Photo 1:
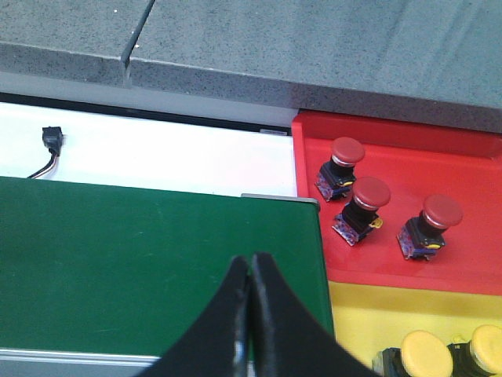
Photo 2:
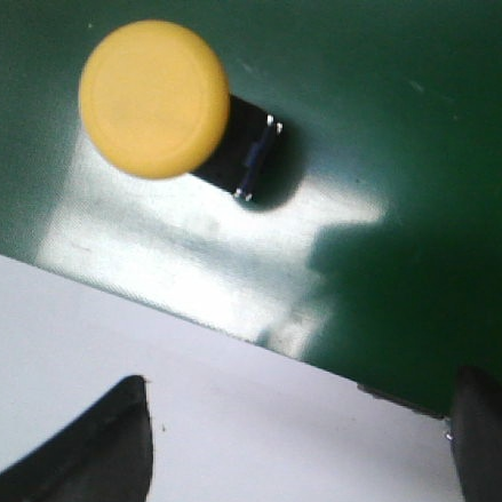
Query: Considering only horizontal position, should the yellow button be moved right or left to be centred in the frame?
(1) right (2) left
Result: (1)
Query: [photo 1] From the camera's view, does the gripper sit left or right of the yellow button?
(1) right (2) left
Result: (2)
